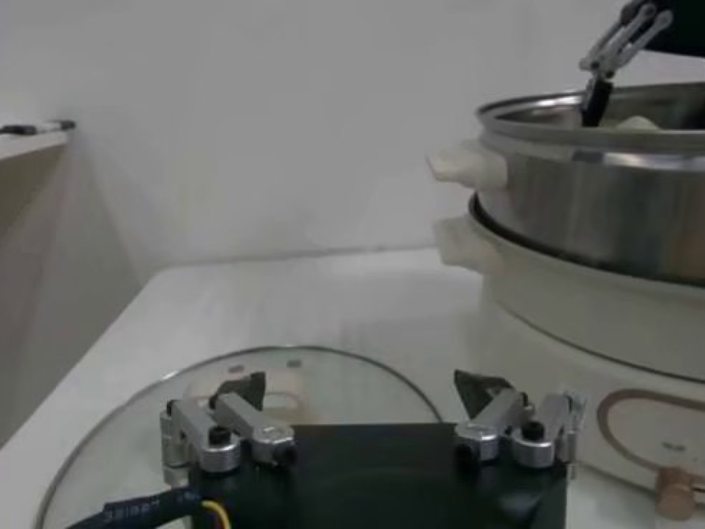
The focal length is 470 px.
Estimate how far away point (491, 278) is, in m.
0.341
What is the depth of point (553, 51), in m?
0.596
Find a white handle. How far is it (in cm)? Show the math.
Location: (465, 164)
Edges: (429, 165), (507, 165)
Apparent size = 507 - 429 = 78 px
Physical size ≈ 5.0 cm
Distance = focal length * physical size / apparent size = 470 * 5.0 / 78 = 30.1 cm
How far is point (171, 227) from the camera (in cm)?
70.0
